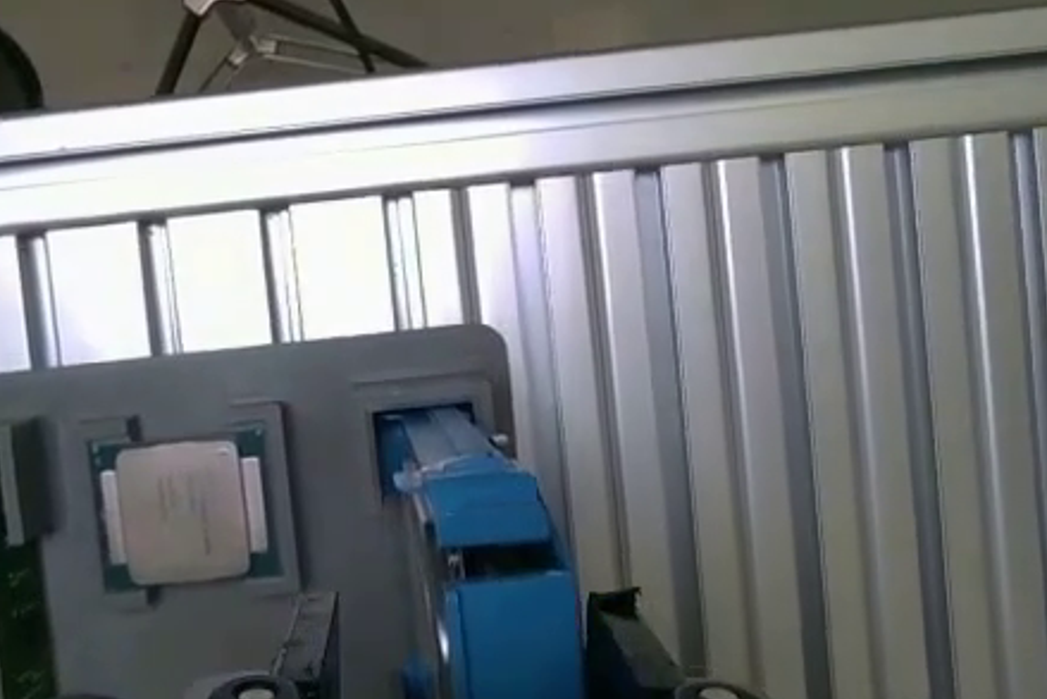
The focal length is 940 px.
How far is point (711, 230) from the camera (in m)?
0.297
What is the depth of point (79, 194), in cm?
29.8
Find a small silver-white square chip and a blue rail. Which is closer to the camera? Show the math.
Small silver-white square chip: at (175, 511), depth ≈ 27.9 cm
Blue rail: at (492, 585), depth ≈ 14.0 cm
Comparison: 14.0 < 27.9
Closer to the camera: blue rail
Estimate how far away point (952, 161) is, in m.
0.296
